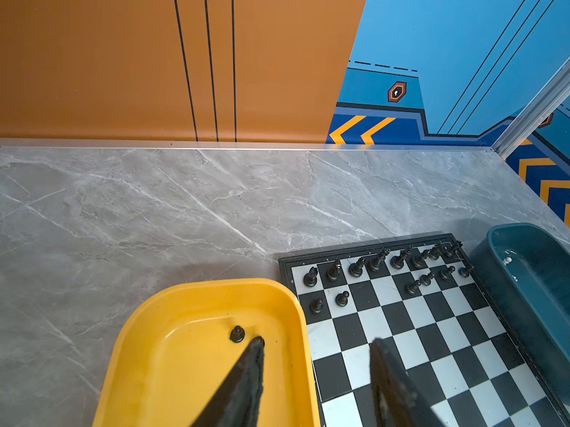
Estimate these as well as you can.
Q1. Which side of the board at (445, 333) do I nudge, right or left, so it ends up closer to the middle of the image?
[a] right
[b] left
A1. [a]

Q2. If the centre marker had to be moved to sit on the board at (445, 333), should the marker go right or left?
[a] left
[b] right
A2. [b]

